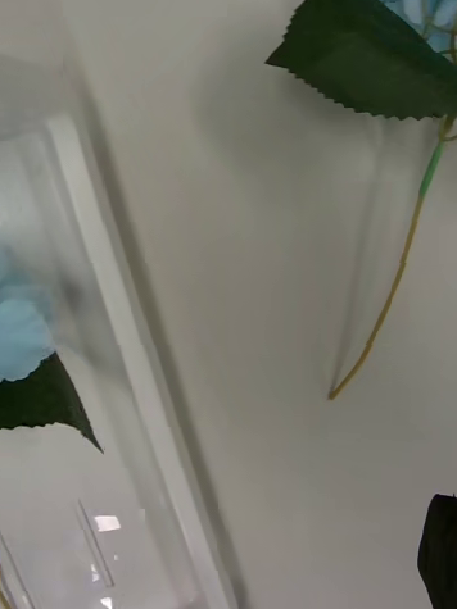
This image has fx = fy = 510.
Guess how far the spot at (374, 349) is from the lens.
=> It's 347 mm away.
Estimate the distance from the camera to the spot at (134, 391).
=> It's roughly 273 mm from the lens.
Tell me the distance between the camera and the spot at (55, 212).
=> Around 265 mm.
Camera-to-spot at (338, 351) range?
=> It's 341 mm away.
What distance separates the spot at (112, 453) from the camera?
=> Depth: 314 mm.
Check whether the distance from the camera to the spot at (234, 26) is below 200 mm. Answer yes or no.
=> No
Estimate the distance from the camera to the spot at (426, 167).
=> Maybe 318 mm.
